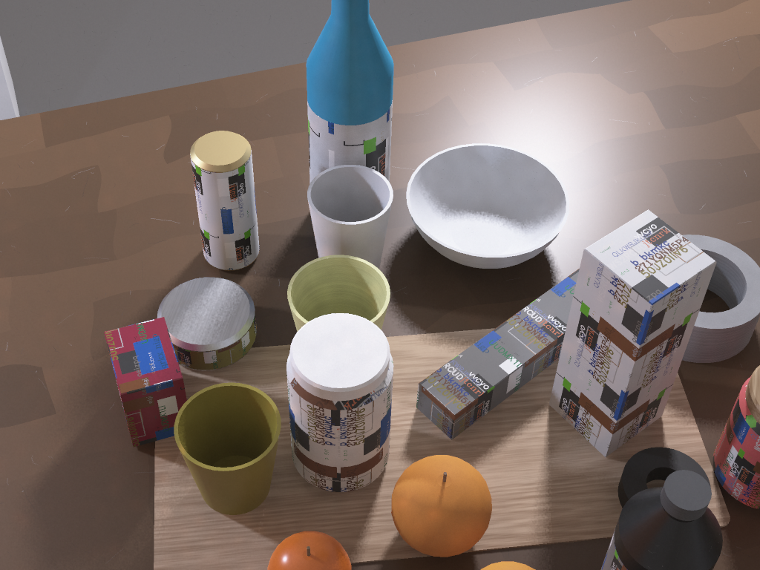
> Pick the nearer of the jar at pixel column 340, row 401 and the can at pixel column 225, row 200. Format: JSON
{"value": "jar"}
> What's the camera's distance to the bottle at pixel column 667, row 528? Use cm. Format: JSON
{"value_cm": 74.7}
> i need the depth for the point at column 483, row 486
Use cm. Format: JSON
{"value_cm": 86.8}
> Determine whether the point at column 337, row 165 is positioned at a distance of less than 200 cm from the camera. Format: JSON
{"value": true}
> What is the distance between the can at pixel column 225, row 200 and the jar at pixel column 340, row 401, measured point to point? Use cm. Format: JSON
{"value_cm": 26.0}
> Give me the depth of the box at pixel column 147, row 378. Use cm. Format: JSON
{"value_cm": 90.8}
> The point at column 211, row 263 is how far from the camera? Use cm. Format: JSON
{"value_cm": 108.4}
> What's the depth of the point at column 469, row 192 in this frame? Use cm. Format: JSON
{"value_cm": 114.8}
